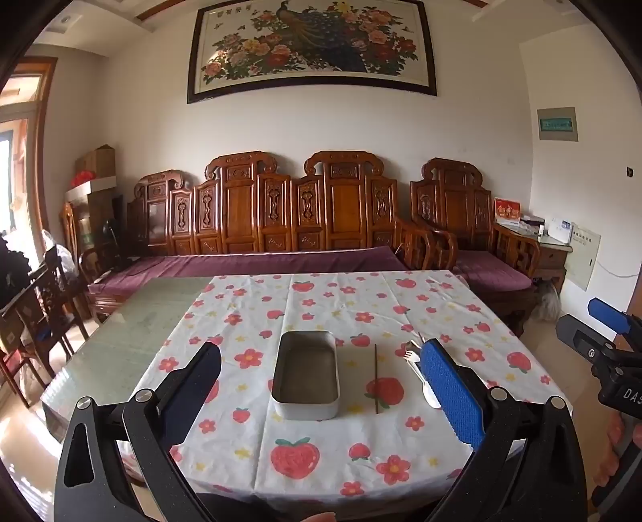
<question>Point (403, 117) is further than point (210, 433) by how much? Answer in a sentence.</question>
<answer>The offset in depth of point (403, 117) relative to point (210, 433) is 1040 mm.</answer>
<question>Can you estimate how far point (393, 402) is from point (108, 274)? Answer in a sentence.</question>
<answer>Measured point to point, point (108, 274) and point (393, 402) are 1844 mm apart.</answer>
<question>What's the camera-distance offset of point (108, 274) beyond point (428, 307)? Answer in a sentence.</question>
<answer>The additional distance from the camera to point (108, 274), beyond point (428, 307), is 521 mm.</answer>
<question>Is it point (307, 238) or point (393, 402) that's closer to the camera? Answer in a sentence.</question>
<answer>The nearer to the camera, of point (307, 238) and point (393, 402), is point (393, 402).</answer>
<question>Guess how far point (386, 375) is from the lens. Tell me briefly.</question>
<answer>Point (386, 375) has a depth from the camera of 490 mm.</answer>
